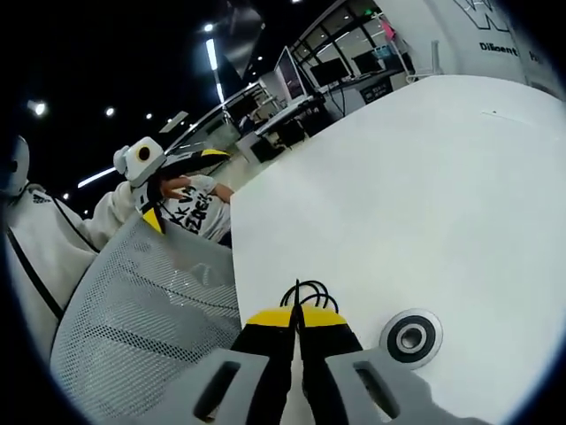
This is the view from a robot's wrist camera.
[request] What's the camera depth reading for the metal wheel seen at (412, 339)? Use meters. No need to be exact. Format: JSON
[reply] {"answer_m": 0.08}
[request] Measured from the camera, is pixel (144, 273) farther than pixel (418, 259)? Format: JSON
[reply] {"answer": true}
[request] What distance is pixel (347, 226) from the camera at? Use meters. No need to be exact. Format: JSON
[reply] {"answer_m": 0.21}
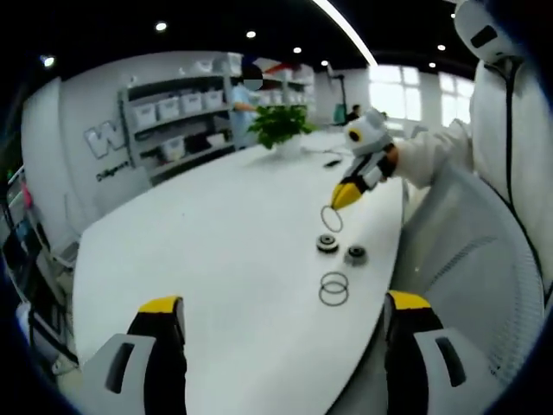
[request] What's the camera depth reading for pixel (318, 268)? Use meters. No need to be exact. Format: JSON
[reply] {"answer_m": 0.30}
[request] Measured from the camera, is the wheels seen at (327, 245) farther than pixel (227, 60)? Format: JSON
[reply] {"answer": false}
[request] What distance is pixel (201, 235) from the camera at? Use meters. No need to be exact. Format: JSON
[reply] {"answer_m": 0.43}
